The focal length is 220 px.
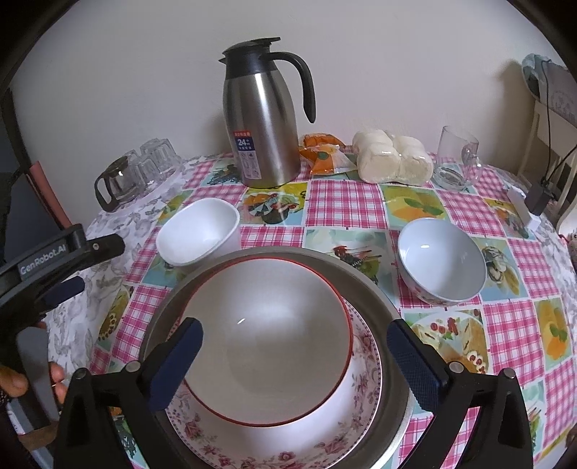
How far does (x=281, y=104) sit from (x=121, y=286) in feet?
1.325

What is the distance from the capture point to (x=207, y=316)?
15.6cm

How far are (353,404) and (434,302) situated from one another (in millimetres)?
123

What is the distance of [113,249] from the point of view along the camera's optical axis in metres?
0.135

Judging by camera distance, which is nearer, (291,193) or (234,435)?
(234,435)

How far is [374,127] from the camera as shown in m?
0.460

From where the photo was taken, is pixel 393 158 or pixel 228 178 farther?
pixel 228 178

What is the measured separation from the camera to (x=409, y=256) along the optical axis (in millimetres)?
234

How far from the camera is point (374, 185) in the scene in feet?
1.217

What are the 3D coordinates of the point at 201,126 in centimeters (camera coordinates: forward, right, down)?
(50.3, -25.3, -35.6)

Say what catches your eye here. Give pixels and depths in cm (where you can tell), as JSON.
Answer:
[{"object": "round metal tray", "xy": [368, 289], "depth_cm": 18.3}, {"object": "glass mug", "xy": [458, 155]}, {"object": "blue-white round bowl", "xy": [441, 260], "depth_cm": 23.4}, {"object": "floral plate", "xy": [360, 408], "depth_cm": 13.4}, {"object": "red-rimmed white bowl", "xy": [267, 343]}, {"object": "steel thermos jug", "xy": [263, 123], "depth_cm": 31.1}]

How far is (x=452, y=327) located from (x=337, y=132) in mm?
490

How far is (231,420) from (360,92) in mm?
594

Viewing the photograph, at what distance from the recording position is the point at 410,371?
0.244ft

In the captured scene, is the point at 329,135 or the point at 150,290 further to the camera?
the point at 329,135

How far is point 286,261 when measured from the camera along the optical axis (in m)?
0.159

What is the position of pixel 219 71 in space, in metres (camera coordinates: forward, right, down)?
(0.389, -0.182, -0.453)

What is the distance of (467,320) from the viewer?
0.646 ft
